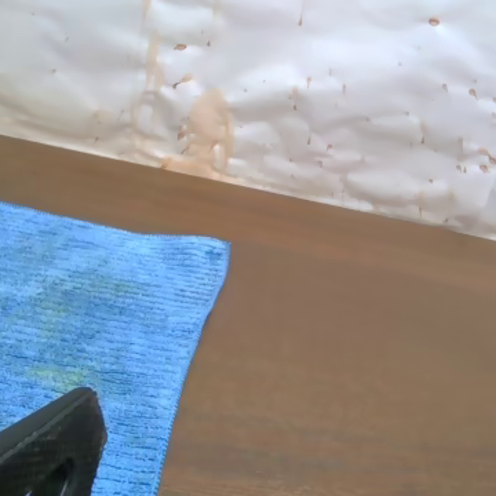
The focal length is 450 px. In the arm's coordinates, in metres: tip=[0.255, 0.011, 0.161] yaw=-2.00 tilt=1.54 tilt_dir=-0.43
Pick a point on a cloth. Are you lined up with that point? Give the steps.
Cloth: at (26, 303)
Where the gripper would land, going straight down: below the picture
Error right in the picture ≈ -0.183 m
Error up in the picture ≈ 0.192 m
Picture right, in the arm's axes = (cos(yaw), sin(yaw)) = (cos(-2.00), sin(-2.00)) = (-0.416, -0.909)
Picture up, in the arm's axes = (-sin(yaw), cos(yaw)) = (0.909, -0.416)
Move = error right × picture right + error up × picture up = -0.183 × (-0.416, -0.909) + 0.192 × (0.909, -0.416) = (0.251, 0.086) m
New position = tip + move = (0.255, 0.011) + (0.251, 0.086) = (0.506, 0.097) m
Distance to move = √(0.251² + 0.086²) = 0.265 m
Lined up (within 0.02 m)? 0.265 ≥ 0.02, so no
